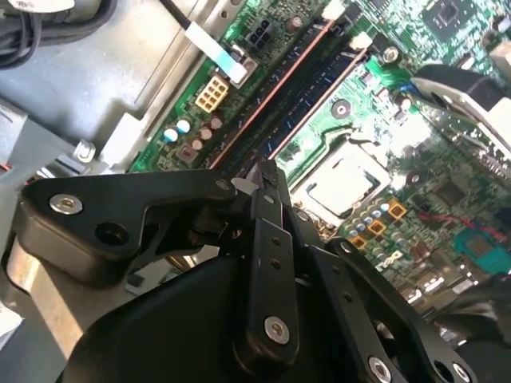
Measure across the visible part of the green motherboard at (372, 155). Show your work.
True size ≈ 19.5 cm
Edges: (140, 155), (505, 155)
Apparent size = 505 - 140 = 365 px
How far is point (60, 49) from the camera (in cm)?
18.7
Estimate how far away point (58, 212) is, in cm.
6.6
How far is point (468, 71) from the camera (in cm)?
12.9
